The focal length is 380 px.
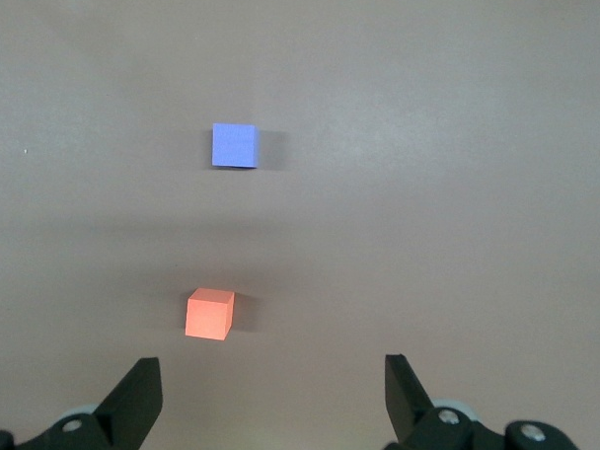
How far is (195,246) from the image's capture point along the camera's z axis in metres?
0.63

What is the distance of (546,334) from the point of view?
0.64 m

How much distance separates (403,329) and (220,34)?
1.834 feet

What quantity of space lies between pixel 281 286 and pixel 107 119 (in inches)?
15.32

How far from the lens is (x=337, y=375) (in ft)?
2.18

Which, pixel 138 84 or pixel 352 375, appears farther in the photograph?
pixel 352 375

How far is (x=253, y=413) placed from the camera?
2.225ft

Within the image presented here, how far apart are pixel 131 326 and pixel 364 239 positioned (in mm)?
425

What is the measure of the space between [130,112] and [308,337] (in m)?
0.47

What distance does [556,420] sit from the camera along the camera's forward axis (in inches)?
26.32

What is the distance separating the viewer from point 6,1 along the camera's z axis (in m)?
0.58

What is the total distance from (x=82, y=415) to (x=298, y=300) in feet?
1.79

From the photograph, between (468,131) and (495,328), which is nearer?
(468,131)

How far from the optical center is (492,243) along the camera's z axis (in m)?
0.62

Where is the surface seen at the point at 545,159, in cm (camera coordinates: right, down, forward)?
(38.8, -10.4, 60.0)

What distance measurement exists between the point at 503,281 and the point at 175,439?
0.64m

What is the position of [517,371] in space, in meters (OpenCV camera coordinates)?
(0.375, 0.253, 0.656)

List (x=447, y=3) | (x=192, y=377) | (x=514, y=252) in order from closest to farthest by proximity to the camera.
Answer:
(x=447, y=3) < (x=514, y=252) < (x=192, y=377)

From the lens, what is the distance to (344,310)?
64.5cm

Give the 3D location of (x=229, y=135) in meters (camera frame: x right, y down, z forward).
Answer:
(-0.101, -0.128, 0.545)

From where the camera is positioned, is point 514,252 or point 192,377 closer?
point 514,252

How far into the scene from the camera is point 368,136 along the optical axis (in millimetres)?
600

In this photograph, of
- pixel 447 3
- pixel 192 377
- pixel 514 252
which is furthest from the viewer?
pixel 192 377
